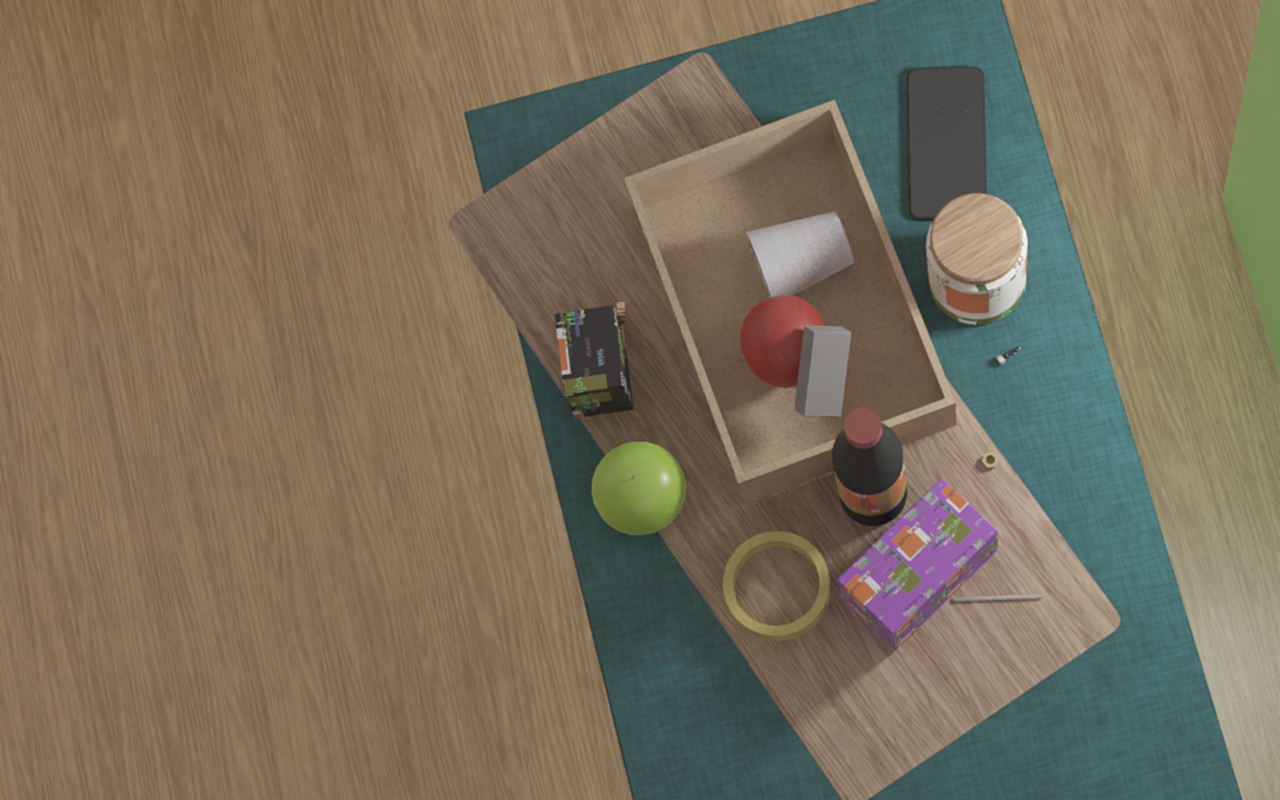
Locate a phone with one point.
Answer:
(945,137)

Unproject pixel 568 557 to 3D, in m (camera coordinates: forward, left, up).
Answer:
(3.793, 0.084, -0.184)

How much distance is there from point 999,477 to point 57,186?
1.570m

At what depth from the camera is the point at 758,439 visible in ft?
9.459

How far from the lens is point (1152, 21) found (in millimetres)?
3894

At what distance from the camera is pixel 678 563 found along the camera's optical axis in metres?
2.864

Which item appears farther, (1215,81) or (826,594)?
(1215,81)

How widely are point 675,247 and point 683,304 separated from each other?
5.5 cm

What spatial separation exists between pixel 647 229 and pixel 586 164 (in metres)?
0.134

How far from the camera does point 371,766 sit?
3752mm

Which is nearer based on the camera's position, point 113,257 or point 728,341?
point 728,341

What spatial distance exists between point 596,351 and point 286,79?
1271mm

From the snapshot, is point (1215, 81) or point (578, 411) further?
point (1215, 81)

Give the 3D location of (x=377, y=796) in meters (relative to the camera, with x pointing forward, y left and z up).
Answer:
(3.742, 0.303, -0.458)

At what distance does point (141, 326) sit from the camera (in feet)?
12.885

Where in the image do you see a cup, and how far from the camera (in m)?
(800,253), 2.858 m

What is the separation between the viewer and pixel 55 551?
3.863 meters

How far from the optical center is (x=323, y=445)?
12.672 feet

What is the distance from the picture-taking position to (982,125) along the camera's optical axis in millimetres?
2934
